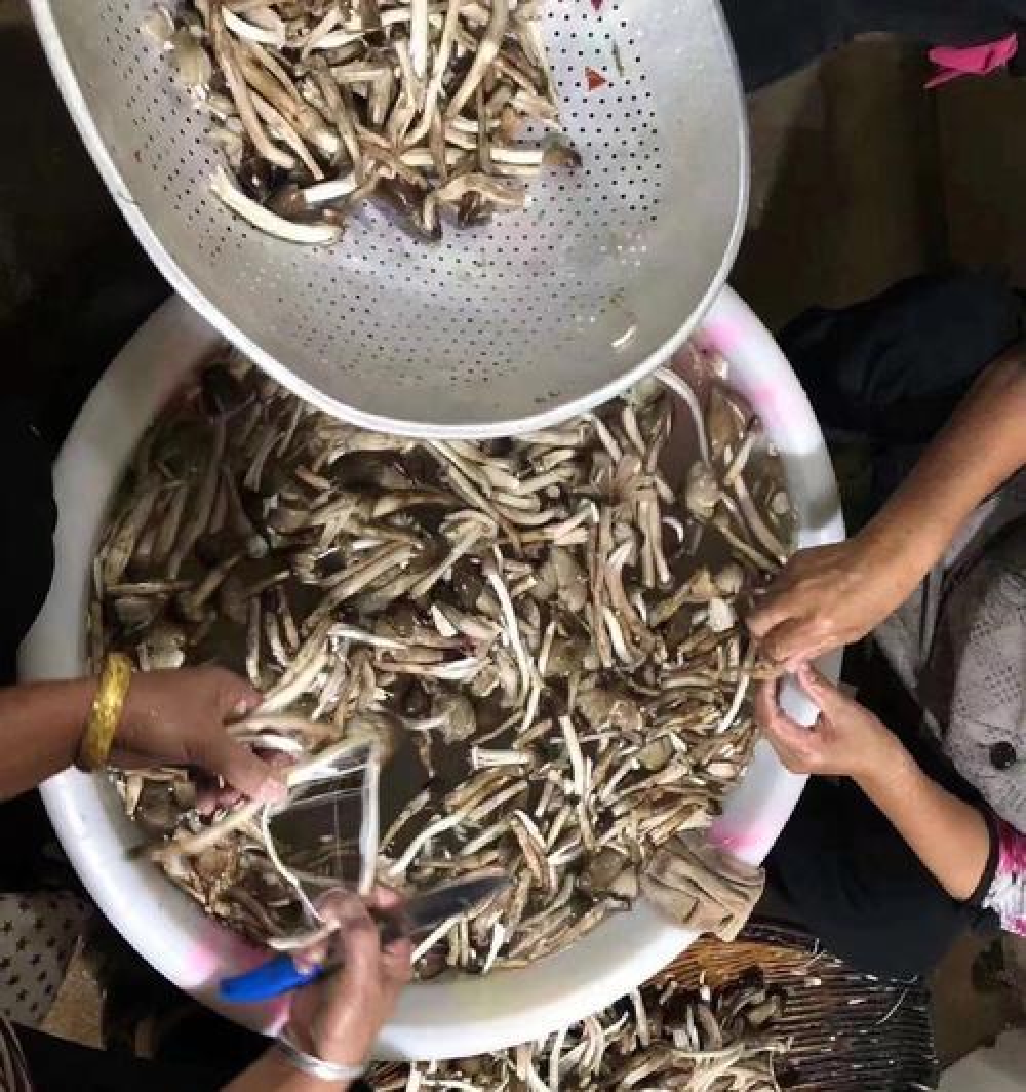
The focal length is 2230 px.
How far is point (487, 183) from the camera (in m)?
1.315
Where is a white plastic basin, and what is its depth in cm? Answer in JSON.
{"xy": [212, 943], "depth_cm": 145.6}
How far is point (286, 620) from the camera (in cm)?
146.3
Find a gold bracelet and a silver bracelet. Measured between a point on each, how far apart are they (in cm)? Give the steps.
Gold bracelet: at (105, 713), depth ≈ 129.7 cm
Silver bracelet: at (317, 1064), depth ≈ 134.1 cm
Gap in the image plane ≈ 24.5 cm
Depth gap = 134.1 - 129.7 = 4.4 cm
Straight-line distance = sqrt(gap in the image plane^2 + depth gap^2) = sqrt(24.5^2 + 4.4^2) = 24.9 cm
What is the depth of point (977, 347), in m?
1.605
